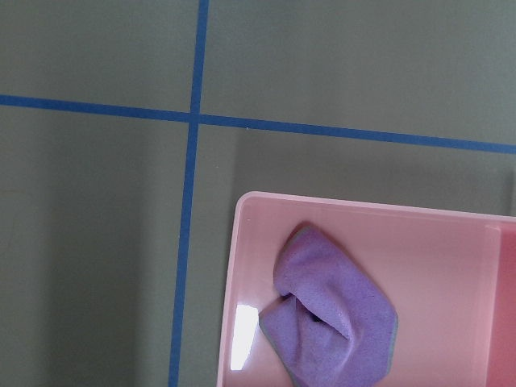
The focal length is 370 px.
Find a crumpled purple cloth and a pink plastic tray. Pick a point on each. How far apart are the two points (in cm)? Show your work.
Crumpled purple cloth: pixel (330, 314), depth ≈ 33.8 cm
Pink plastic tray: pixel (249, 274), depth ≈ 39.6 cm
Gap across the image ≈ 7.9 cm
Depth gap = 39.6 - 33.8 = 5.8 cm
Total distance = √(gap across the image² + depth gap²) = √(7.9² + 5.8²) = 9.8 cm
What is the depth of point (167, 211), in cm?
38.7
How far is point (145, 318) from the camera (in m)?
0.39
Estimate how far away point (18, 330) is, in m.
0.37
